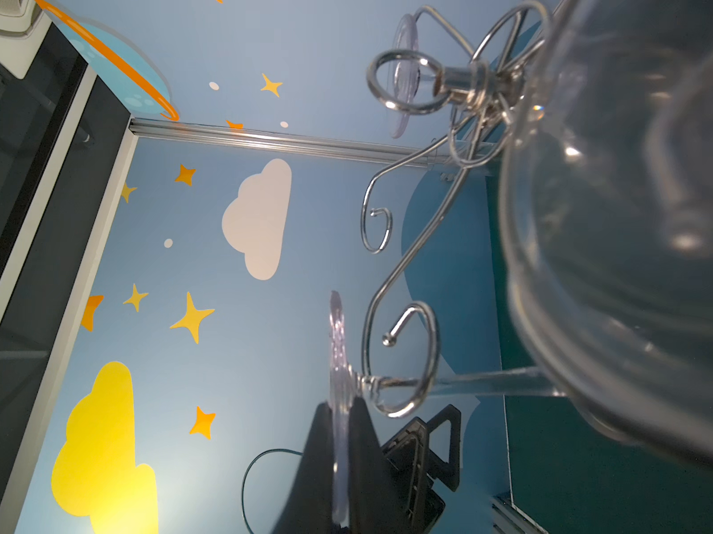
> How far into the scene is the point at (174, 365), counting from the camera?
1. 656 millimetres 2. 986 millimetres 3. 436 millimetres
1
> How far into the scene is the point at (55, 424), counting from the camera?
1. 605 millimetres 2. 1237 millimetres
1
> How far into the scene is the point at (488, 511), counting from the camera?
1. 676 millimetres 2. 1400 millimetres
1
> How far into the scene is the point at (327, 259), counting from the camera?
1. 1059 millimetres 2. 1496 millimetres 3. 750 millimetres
3
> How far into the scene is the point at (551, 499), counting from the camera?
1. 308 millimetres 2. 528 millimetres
2
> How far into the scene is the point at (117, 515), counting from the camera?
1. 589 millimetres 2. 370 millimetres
1
